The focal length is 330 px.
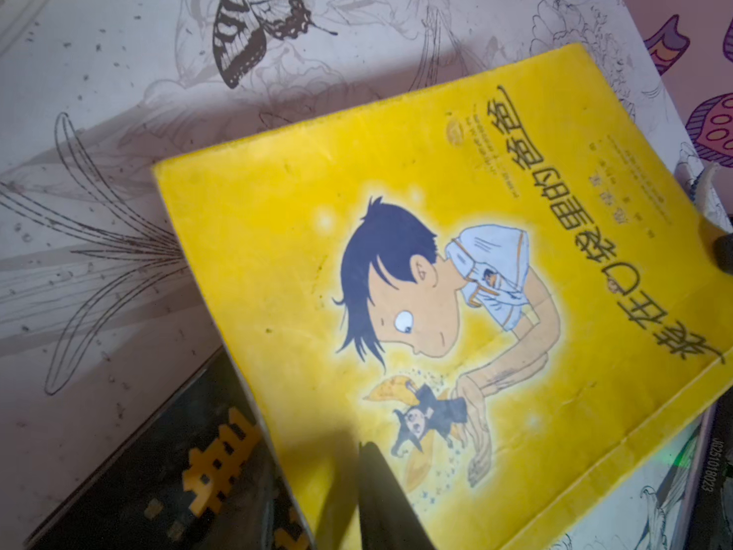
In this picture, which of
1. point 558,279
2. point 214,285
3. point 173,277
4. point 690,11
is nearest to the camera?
point 214,285

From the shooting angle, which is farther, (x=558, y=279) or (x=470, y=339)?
(x=558, y=279)

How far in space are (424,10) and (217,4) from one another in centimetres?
12.5

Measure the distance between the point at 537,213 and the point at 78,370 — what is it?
0.572 ft

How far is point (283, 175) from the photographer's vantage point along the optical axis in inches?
4.12

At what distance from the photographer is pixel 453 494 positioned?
0.357 ft

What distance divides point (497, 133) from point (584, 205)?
48 millimetres

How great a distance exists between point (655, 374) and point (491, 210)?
0.088m

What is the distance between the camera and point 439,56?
8.02 inches

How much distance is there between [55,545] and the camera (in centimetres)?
6.2

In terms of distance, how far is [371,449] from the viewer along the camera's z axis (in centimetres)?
8.9

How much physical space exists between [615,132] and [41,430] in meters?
0.257

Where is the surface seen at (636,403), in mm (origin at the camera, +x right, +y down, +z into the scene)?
(100, 45, 145)

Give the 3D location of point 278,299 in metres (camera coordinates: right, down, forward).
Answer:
(-0.027, 0.006, 0.095)

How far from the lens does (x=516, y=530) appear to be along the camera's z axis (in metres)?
0.115

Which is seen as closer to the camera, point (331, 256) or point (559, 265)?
point (331, 256)

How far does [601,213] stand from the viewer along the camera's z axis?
16.2cm

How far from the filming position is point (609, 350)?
14.7 cm

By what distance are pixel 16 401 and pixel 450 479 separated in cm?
13.2

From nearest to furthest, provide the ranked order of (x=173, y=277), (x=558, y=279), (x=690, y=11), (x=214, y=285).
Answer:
(x=214, y=285) < (x=173, y=277) < (x=558, y=279) < (x=690, y=11)

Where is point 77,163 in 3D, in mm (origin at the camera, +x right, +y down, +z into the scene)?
(-97, -35, 97)

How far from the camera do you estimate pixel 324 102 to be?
0.508 ft
